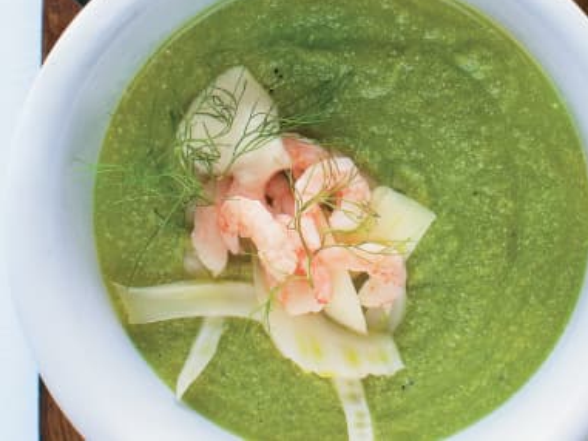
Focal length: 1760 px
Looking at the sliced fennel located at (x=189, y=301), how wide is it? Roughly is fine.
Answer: 1 cm.
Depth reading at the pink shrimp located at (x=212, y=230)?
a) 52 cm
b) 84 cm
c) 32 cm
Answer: a
